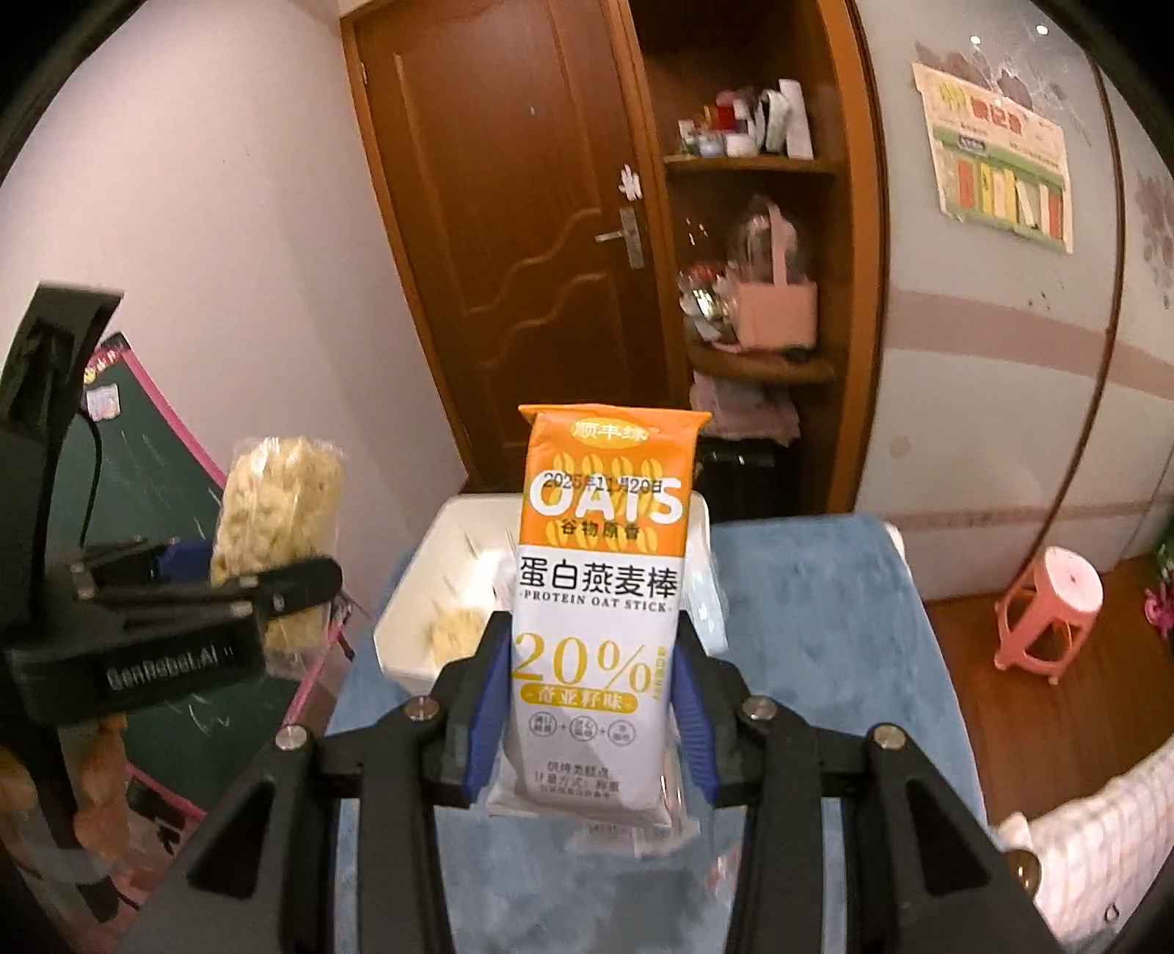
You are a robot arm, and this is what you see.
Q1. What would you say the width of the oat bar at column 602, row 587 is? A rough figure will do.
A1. Close to 4 cm.

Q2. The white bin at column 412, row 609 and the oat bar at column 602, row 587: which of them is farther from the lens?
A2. The white bin is more distant.

